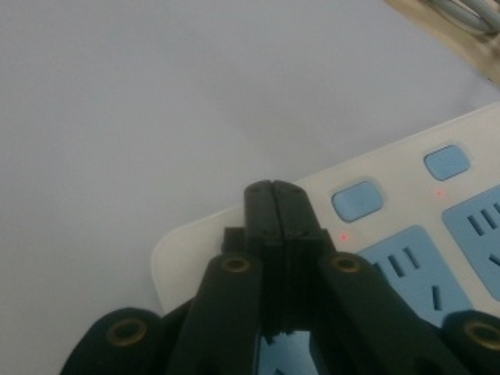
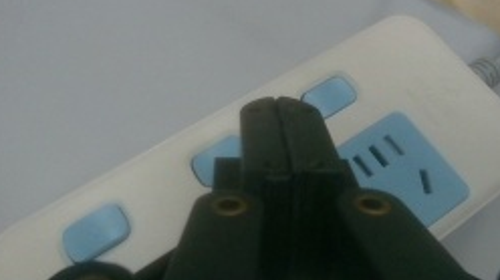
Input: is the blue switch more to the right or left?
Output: left
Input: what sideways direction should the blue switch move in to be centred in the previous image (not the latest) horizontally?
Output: left
